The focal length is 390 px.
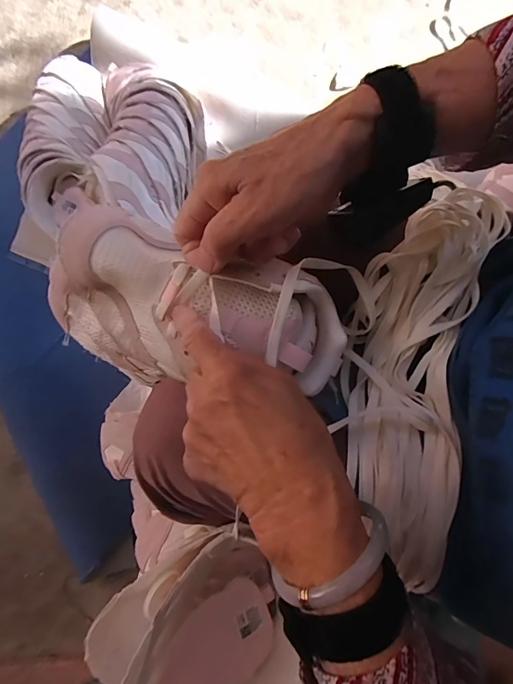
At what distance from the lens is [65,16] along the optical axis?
947mm

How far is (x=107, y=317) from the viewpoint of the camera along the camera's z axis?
0.309 m

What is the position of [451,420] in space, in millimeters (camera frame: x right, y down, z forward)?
(154, 62, 306)

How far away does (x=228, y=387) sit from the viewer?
20.5cm

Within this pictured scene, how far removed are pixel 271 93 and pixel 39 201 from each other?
1.714 ft

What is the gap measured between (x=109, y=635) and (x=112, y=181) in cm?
58.6

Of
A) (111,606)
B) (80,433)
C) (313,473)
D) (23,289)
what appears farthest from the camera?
(23,289)

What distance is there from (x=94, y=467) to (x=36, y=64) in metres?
0.945

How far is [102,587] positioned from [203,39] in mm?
1154

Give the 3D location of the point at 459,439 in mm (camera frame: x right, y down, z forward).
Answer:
(156, 75, 298)

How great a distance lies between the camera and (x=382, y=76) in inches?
8.50

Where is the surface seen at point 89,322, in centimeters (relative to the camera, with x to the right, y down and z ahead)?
(-14.0, -1.6, 32.5)

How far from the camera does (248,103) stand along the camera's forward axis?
79.5 centimetres

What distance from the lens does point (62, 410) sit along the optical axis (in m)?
0.652

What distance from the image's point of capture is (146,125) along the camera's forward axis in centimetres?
65.1

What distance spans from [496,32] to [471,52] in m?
0.013

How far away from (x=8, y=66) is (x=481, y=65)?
3.719ft

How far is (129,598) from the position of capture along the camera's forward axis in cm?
33.2

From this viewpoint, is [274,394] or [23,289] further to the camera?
[23,289]

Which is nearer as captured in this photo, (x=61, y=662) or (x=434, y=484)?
(x=434, y=484)

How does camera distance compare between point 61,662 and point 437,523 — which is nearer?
point 437,523

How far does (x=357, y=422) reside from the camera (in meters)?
0.315

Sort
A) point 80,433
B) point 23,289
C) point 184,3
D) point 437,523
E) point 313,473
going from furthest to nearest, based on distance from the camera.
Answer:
point 184,3
point 23,289
point 80,433
point 437,523
point 313,473
